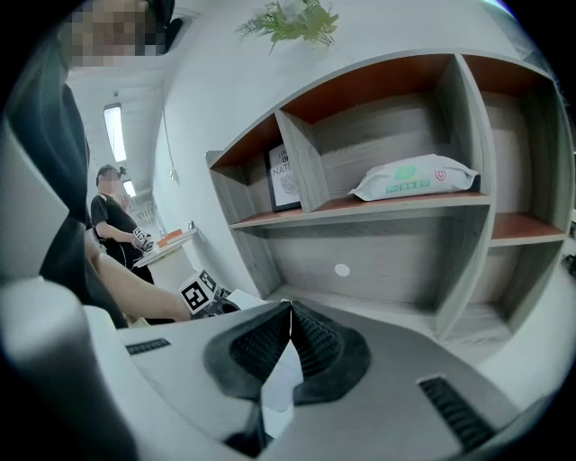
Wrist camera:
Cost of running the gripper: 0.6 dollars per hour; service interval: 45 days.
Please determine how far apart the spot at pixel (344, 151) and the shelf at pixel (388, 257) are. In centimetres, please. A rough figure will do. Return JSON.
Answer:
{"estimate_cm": 30}
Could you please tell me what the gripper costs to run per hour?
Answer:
It costs 0.6 dollars per hour to run.
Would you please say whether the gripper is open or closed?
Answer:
The gripper's black fingertips appear to be closed together.
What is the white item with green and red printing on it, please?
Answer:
A soft plastic package
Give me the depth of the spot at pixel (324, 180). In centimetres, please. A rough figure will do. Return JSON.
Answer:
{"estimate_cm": 33}
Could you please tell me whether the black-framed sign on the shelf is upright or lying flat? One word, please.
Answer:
Upright
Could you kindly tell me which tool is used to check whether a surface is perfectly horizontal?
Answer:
A spirit level
